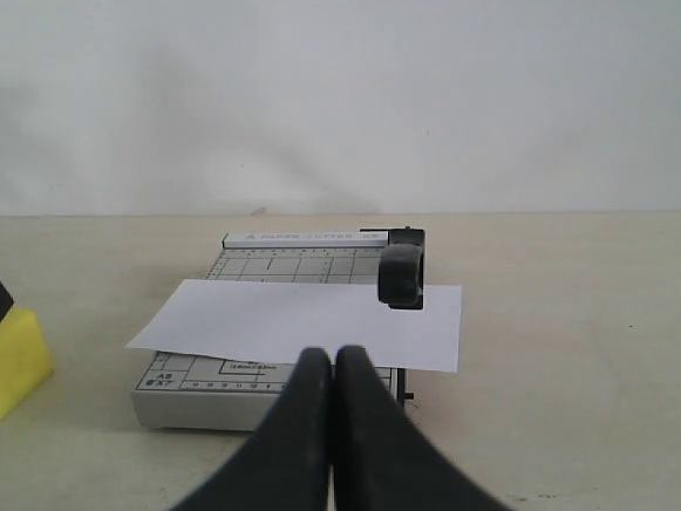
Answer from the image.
Question: For this photo, is the spot at x=481, y=387 or the spot at x=403, y=464 closer to the camera?
Answer: The spot at x=403, y=464.

Question: The spot at x=164, y=385: less than 800 mm from camera? (Y/N)
Answer: Y.

Question: Tell me how far into the scene the spot at x=170, y=418 sits, measured from the camera.
Answer: 403 mm.

Question: Taking depth into account, what's the distance between the spot at x=29, y=434 and the spot at x=170, y=418?
Answer: 110 mm.

Question: How far does the spot at x=260, y=189 lie from the point of view of this shot?
Answer: 721 mm.

Question: Length of the straight line joining the spot at x=164, y=385 and the spot at x=104, y=475?
Answer: 66 mm.

Question: Quick one: depth of the spot at x=29, y=434?
Answer: 424 mm.

Question: Depth estimate for the spot at x=104, y=475, please.
Answer: 384 mm.

